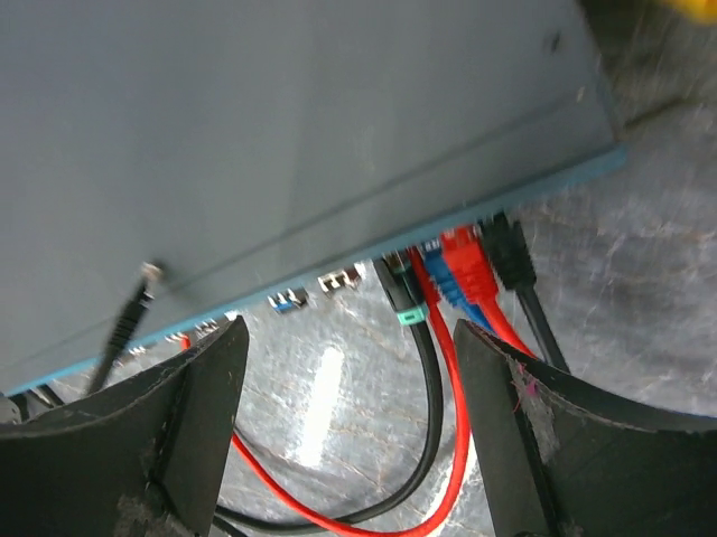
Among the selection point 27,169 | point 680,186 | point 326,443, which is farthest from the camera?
point 326,443

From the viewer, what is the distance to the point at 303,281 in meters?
0.173

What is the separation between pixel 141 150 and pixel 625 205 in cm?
19.6

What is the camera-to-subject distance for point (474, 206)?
5.27 inches

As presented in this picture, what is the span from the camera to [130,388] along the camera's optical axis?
88mm

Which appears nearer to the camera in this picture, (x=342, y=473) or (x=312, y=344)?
(x=312, y=344)

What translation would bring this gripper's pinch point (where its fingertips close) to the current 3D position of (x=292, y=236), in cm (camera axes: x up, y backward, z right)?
(3.3, -1.9, -2.2)

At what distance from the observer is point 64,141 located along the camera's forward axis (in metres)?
0.209

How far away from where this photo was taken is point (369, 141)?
0.142 metres

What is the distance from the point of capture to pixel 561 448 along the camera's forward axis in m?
0.073

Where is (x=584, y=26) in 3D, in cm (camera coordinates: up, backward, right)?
(6.0, -10.7, 5.6)

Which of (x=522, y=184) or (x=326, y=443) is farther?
(x=326, y=443)

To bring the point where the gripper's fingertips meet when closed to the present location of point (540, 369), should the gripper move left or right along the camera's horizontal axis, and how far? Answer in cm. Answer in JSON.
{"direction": "right", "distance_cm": 4.3}

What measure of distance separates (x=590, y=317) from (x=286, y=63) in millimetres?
155

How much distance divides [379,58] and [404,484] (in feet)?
0.709

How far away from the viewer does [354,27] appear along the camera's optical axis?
13.1 cm

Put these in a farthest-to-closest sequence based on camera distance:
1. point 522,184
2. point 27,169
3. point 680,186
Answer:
point 27,169, point 680,186, point 522,184

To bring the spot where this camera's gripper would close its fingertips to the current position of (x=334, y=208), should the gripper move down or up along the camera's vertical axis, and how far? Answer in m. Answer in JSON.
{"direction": "up", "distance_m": 0.042}

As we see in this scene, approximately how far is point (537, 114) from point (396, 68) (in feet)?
0.141

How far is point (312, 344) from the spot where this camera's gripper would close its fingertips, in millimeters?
111

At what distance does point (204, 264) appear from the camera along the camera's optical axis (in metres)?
0.194

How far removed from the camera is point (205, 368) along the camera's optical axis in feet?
0.350

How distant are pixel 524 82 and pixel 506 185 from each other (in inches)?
1.10

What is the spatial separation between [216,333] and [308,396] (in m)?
0.157

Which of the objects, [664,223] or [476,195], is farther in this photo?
[664,223]

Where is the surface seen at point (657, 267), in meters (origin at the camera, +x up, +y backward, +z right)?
(0.001, -0.165, 0.115)

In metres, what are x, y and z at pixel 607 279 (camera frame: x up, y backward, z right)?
(-0.004, -0.174, 0.101)
